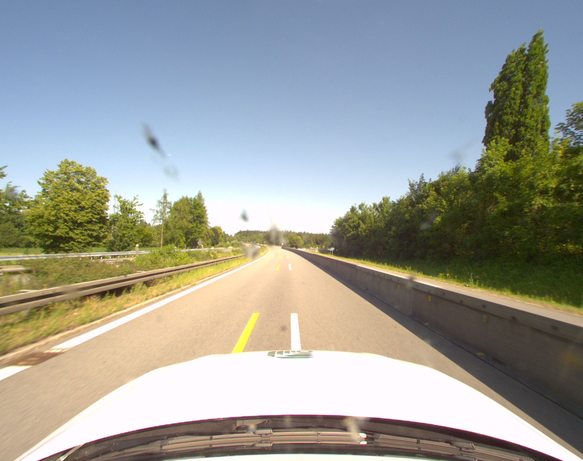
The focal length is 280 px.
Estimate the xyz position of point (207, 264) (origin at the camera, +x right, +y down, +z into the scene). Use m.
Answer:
(-4.72, 1.91, 15.41)

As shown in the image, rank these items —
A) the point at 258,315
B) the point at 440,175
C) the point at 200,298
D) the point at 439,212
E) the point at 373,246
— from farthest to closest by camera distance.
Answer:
the point at 373,246 > the point at 440,175 > the point at 439,212 > the point at 200,298 > the point at 258,315

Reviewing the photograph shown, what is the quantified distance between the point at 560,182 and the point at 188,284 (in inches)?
652

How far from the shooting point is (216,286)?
35.4 ft

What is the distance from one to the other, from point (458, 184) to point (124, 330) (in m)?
22.4

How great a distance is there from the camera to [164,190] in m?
47.9

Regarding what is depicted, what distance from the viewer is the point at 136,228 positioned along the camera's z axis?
35414 millimetres

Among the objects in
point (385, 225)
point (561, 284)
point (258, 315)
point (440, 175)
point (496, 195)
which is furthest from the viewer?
point (385, 225)

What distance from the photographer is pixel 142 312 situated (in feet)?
21.3

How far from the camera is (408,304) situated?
620cm

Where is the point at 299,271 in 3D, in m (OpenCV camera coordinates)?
(0.48, 2.49, 16.91)

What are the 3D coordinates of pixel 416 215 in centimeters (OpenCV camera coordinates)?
(1133, -132, 2582)

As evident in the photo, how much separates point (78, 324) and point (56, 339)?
72cm

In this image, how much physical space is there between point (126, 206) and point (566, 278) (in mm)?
39786

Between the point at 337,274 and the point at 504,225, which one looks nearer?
the point at 337,274

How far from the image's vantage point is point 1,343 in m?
3.76

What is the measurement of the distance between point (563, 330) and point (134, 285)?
943cm

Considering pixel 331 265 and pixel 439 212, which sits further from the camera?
pixel 439 212

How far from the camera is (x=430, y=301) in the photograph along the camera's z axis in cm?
526

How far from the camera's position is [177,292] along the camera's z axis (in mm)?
9351

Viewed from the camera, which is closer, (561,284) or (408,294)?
(408,294)

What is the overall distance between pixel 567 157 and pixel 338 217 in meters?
56.4

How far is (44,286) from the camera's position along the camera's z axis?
5737 mm
